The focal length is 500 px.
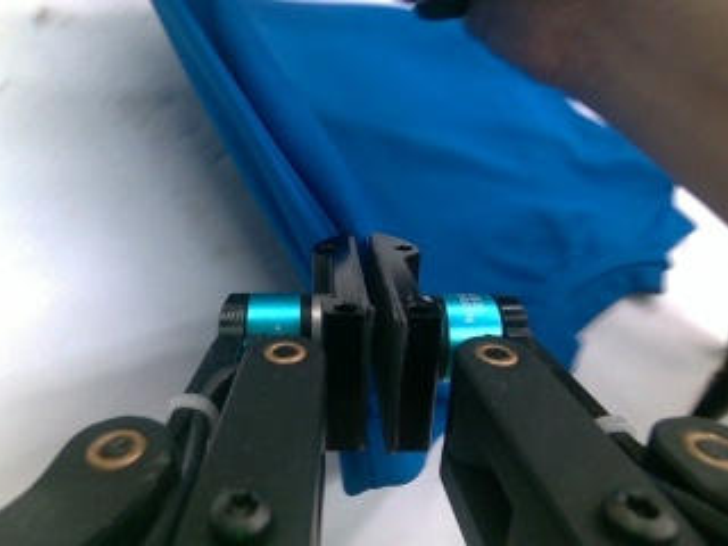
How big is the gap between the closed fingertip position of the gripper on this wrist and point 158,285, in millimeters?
67

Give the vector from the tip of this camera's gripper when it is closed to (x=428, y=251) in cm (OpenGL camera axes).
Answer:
(2.7, 1.1, -9.4)

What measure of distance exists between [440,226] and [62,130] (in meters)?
0.150

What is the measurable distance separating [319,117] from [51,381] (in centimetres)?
15.4

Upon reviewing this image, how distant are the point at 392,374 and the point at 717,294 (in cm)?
30.9

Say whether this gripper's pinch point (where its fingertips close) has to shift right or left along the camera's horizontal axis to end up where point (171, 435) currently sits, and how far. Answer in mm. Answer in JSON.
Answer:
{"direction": "left", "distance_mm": 23}

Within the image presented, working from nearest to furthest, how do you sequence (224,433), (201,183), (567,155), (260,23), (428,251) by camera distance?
(224,433), (201,183), (428,251), (260,23), (567,155)

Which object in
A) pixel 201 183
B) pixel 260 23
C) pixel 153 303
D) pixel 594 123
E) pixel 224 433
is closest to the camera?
pixel 224 433

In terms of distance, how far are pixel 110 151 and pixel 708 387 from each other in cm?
28.6

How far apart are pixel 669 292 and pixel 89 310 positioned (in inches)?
11.56

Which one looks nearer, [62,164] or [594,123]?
[62,164]

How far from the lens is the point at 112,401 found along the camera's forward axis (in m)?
0.117

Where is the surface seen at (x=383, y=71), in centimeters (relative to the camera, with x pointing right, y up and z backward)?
(1.0, 10.9, -26.9)

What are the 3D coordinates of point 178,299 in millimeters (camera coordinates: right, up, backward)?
(-55, -8, -142)

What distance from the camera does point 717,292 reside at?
0.320 m

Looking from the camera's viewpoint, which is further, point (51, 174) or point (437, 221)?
point (437, 221)

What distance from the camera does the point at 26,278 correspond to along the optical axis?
122 millimetres

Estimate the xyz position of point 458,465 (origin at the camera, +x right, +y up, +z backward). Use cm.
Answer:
(1.5, -3.0, -7.9)

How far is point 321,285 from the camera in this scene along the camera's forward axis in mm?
101

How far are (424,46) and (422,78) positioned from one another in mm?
32

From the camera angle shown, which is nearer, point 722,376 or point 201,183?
point 201,183

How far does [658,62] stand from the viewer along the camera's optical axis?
0.456ft

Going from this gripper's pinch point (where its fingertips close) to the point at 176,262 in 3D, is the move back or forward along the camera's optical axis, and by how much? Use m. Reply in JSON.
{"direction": "forward", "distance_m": 0.036}

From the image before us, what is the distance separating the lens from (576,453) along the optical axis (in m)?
0.058

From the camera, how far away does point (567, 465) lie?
0.056 m

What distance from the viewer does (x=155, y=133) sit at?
0.173 m

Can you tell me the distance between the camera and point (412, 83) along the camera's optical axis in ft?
0.913
